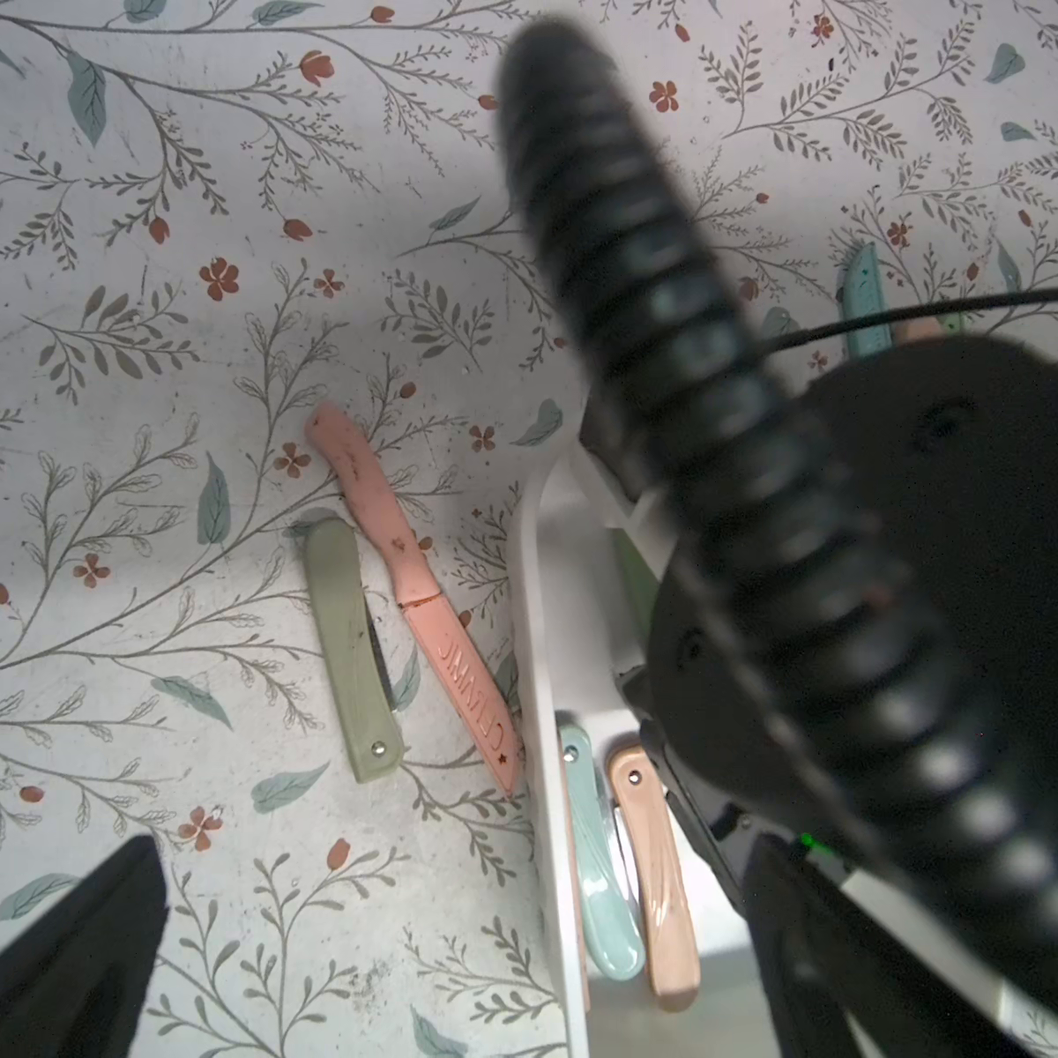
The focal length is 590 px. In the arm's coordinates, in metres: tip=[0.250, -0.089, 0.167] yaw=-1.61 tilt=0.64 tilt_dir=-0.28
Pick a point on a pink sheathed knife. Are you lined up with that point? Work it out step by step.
Pink sheathed knife: at (331, 431)
Spot straight below the gripper: (387, 719)
Offset right in the image ~ -0.025 m
Offset up in the image ~ 0.108 m
Image right, in the arm's axes = (cos(yaw), sin(yaw)) = (cos(-1.61), sin(-1.61)) = (-0.039, -0.999)
Image up, in the arm's axes = (-sin(yaw), cos(yaw)) = (0.999, -0.039)
Move = offset right * image right + offset up * image up = -0.025 * (-0.039, -0.999) + 0.108 * (0.999, -0.039) = (0.109, 0.021) m
Target = tip + move = (0.250, -0.089) + (0.109, 0.021) = (0.359, -0.068) m
Length of the move = sqrt(0.109**2 + 0.021**2) = 0.111 m
Lined up (within 0.02 m)? 0.111 >= 0.02, so no
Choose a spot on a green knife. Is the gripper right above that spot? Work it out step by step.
Green knife: at (331, 545)
Spot straight below the gripper: (387, 719)
Offset right in the image ~ -0.024 m
Offset up in the image ~ 0.065 m
Image right, in the arm's axes = (cos(yaw), sin(yaw)) = (cos(-1.61), sin(-1.61)) = (-0.039, -0.999)
Image up, in the arm's axes = (-sin(yaw), cos(yaw)) = (0.999, -0.039)
Move = offset right * image right + offset up * image up = -0.024 * (-0.039, -0.999) + 0.065 * (0.999, -0.039) = (0.066, 0.021) m
Target = tip + move = (0.250, -0.089) + (0.066, 0.021) = (0.316, -0.068) m
Length of the move = sqrt(0.066**2 + 0.021**2) = 0.069 m
Lined up (within 0.02 m)? 0.069 >= 0.02, so no
